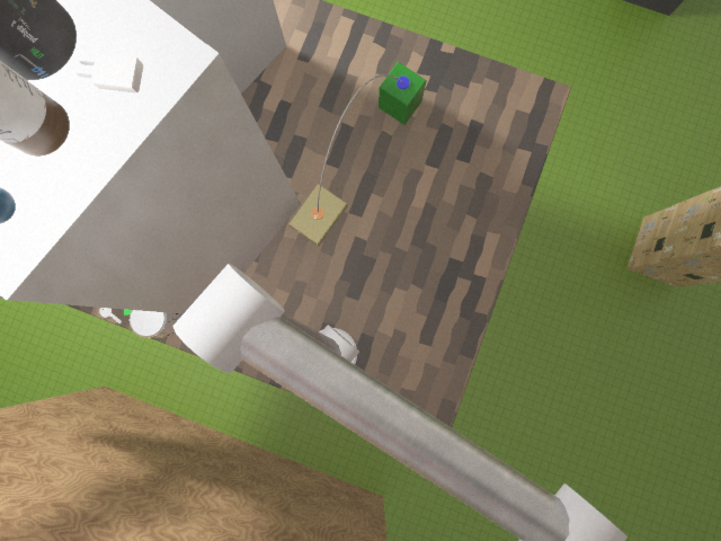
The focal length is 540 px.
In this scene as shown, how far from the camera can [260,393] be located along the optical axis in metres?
1.887

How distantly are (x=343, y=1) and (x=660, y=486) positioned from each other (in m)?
2.070

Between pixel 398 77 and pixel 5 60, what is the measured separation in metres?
0.759

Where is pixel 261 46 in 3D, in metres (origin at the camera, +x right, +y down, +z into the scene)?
(-0.209, -0.474, 1.143)

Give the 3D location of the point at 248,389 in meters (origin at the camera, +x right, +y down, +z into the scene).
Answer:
(-0.393, 0.417, 1.889)

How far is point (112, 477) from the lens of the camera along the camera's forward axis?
3.989 feet

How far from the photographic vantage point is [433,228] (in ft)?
3.863

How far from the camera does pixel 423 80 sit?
43.33 inches

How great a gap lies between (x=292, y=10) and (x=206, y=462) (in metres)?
1.211

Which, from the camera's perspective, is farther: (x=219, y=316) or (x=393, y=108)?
(x=393, y=108)

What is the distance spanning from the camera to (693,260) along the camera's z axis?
157.8 centimetres

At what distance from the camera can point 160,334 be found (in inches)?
42.01

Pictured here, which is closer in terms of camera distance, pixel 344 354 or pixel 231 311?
pixel 231 311

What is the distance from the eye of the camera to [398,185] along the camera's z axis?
3.901 ft

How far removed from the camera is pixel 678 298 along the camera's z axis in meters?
1.900

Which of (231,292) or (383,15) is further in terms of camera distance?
(383,15)

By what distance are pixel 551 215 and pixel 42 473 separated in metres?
1.693
